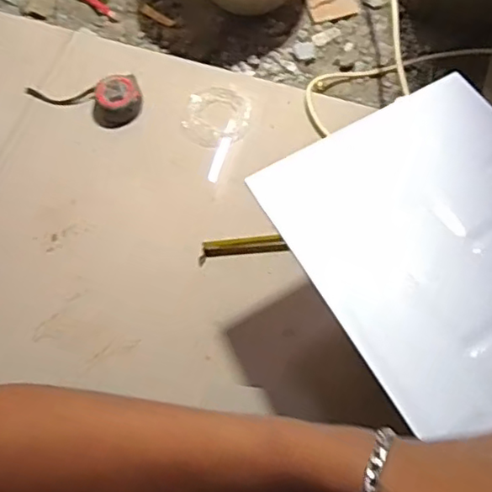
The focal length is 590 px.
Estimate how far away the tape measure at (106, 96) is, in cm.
80.2
